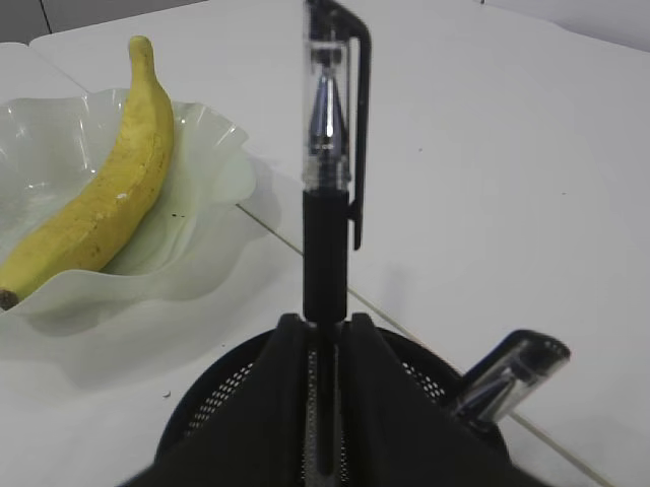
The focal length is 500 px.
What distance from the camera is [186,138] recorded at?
1.202 ft

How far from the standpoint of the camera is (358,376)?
3.45 inches

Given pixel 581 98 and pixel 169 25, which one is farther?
pixel 169 25

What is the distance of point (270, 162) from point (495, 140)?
203 millimetres

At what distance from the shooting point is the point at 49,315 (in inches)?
11.23

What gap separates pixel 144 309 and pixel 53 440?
0.266 ft

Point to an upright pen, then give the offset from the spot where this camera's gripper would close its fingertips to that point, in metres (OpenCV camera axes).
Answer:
(328, 162), offset (0.001, -0.038, -0.017)

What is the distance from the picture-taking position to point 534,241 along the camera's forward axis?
341 millimetres

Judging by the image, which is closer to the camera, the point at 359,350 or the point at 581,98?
the point at 359,350

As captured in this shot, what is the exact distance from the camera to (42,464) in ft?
0.718

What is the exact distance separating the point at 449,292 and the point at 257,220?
0.472 feet

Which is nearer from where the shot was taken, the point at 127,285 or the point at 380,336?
the point at 380,336

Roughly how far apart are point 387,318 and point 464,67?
1.322 feet

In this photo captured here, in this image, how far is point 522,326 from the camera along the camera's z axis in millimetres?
282

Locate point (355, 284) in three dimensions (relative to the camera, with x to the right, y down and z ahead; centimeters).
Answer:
(1.8, 3.7, 30.7)

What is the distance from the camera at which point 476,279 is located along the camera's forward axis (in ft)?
1.020

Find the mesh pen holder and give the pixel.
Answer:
[218, 401]

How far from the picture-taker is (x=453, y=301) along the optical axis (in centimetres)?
29.6

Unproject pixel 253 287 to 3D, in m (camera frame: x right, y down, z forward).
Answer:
(-0.045, 0.038, 0.305)
